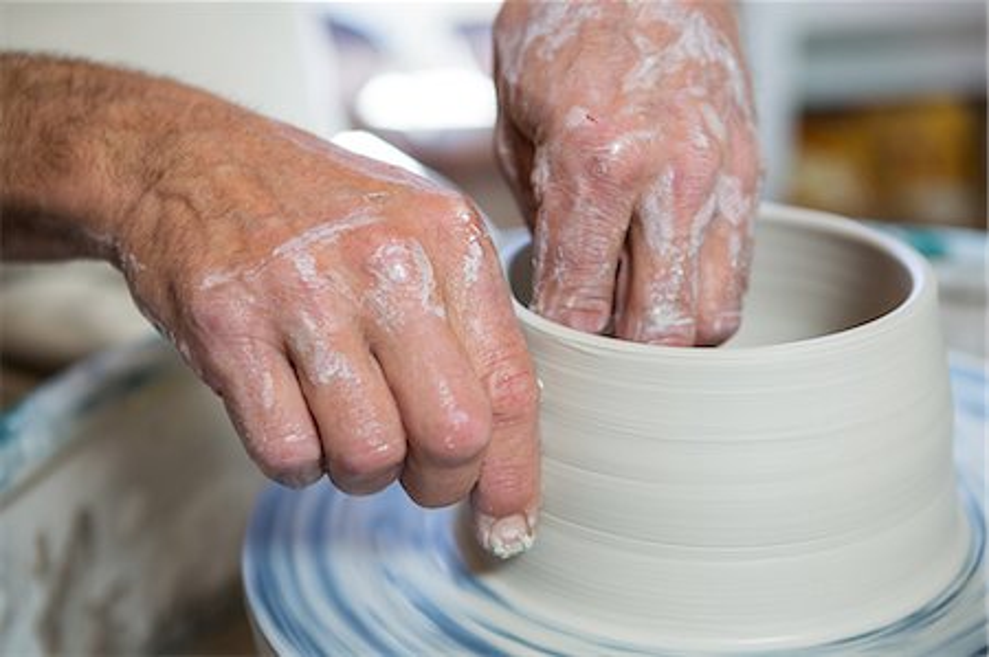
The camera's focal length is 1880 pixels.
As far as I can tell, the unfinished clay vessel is twenty-one inches from the camera.
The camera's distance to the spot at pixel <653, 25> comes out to twenty-three inches.
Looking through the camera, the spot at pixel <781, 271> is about twenty-five inches away.
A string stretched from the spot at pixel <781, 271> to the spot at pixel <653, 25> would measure four inches.
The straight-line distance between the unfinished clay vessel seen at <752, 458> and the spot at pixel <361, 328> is five inches.
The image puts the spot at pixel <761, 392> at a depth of twenty inches.
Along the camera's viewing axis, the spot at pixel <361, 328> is twenty inches out.
